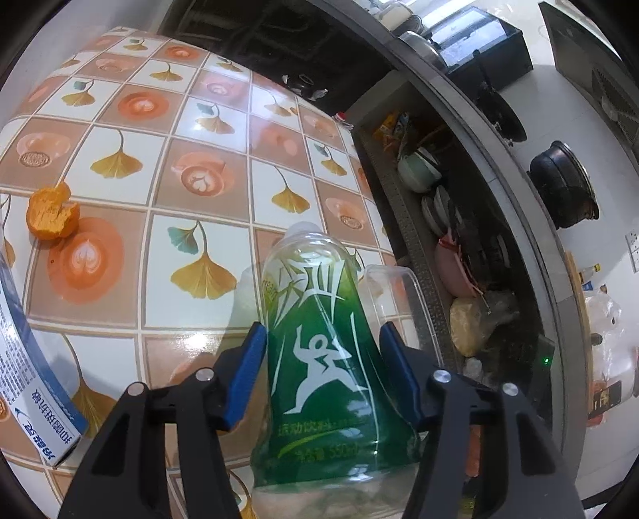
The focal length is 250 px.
The distance between the lens and pixel [217, 142] is 24 centimetres.
The distance between the lens and the green plastic bottle seen at [320, 359] is 10 centimetres.
Measured from the camera, pixel [199, 126] is 23 centimetres away.
Pixel [327, 417] lies at roughly 8 centimetres from the camera.
Between pixel [122, 280] and pixel [468, 386], the nearer to the camera turns out to be pixel [468, 386].
Seen from the camera, pixel [391, 82] lies at a depth of 78 centimetres.
The distance between the camera and pixel [473, 337] comes out to 65 centimetres.
